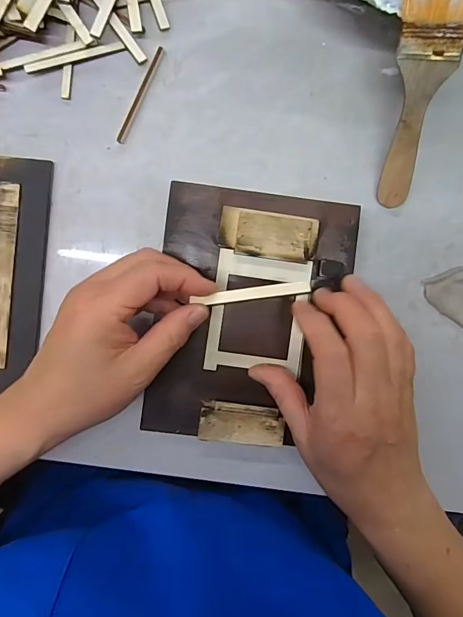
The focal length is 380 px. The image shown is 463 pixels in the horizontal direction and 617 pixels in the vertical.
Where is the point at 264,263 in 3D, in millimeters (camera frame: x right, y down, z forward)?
(25, -35, 285)

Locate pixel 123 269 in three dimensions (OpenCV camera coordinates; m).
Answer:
(-0.065, -0.025, 0.234)

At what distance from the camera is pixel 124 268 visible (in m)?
0.235

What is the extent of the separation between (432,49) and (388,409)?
23.3 centimetres

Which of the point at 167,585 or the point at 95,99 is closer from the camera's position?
the point at 167,585

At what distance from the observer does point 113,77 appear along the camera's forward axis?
0.285 meters

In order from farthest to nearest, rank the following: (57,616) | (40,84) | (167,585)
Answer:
(40,84) > (167,585) > (57,616)

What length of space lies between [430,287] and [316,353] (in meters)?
0.129

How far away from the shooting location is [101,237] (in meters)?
0.298

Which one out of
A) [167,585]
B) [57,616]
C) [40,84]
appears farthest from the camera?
[40,84]

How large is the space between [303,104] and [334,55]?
0.047 m

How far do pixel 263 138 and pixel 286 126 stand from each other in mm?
21

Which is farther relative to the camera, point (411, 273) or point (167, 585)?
point (411, 273)

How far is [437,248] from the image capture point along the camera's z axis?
0.299 metres

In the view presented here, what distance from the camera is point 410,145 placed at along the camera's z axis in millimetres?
265

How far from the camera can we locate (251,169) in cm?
29.1

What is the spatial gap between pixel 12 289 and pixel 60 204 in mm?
74

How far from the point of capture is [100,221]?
0.974 feet

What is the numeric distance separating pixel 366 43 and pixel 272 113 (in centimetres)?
9.5

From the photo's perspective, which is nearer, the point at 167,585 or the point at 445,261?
the point at 167,585

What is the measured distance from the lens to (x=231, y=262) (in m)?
0.287

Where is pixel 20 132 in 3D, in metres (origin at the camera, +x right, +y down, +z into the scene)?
(-0.164, -0.138, 0.293)

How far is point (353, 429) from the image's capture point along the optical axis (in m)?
0.233
